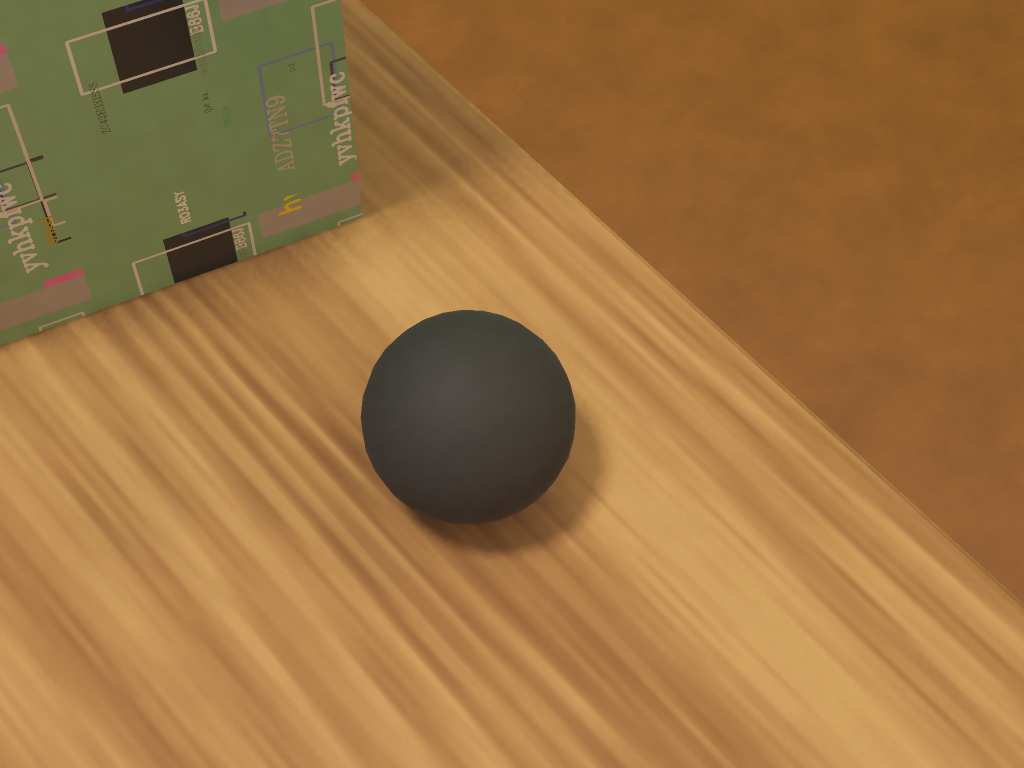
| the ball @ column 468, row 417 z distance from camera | 33.7 cm. |
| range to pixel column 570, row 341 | 39.5 cm. |
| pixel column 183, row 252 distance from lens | 39.3 cm. |
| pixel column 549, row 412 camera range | 34.5 cm. |
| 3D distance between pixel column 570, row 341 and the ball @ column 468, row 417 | 6.4 cm. |
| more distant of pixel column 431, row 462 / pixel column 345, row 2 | Pixel column 345, row 2. |
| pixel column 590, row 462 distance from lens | 37.9 cm. |
